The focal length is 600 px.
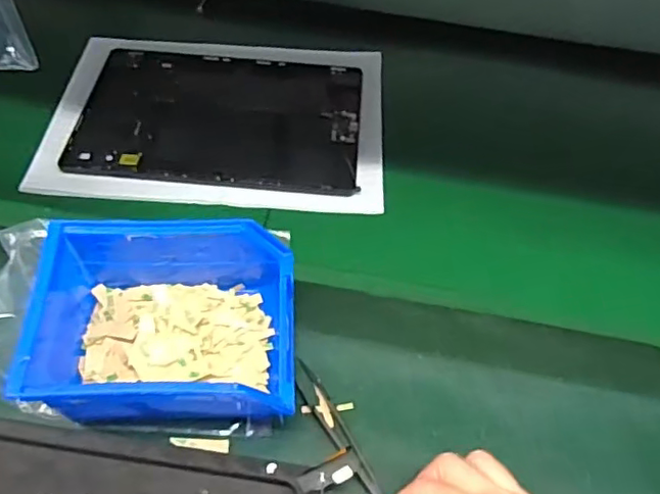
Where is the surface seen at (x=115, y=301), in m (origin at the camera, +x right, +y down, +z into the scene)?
(-0.138, 0.035, 0.386)

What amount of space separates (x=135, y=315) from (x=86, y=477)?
0.10 m

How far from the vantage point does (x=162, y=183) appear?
19.08 inches

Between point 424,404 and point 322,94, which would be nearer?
point 424,404

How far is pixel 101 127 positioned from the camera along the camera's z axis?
51.7cm

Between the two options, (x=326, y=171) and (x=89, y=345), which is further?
(x=326, y=171)

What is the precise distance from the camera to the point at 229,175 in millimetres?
488

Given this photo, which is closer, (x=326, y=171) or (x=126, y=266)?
(x=126, y=266)

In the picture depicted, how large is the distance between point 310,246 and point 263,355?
0.353 feet

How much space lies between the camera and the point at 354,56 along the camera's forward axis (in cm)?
58.0

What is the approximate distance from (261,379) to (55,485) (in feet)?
0.41

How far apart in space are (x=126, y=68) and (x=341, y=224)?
0.889 ft

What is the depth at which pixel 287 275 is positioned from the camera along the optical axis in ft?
1.24

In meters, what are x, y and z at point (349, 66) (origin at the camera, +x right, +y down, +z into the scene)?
(0.019, -0.173, 0.574)

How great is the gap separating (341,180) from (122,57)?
0.26m

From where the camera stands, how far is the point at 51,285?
1.089 feet

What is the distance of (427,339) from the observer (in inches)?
15.73

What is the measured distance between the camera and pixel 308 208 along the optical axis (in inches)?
18.63

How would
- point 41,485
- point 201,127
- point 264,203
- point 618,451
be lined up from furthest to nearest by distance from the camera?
point 201,127, point 264,203, point 618,451, point 41,485

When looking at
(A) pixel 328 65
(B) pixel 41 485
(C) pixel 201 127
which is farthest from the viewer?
(A) pixel 328 65

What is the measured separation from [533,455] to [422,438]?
0.07 metres

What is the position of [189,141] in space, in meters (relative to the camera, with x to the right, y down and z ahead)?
(-0.120, -0.090, 0.511)

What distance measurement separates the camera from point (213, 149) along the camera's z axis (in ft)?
1.66
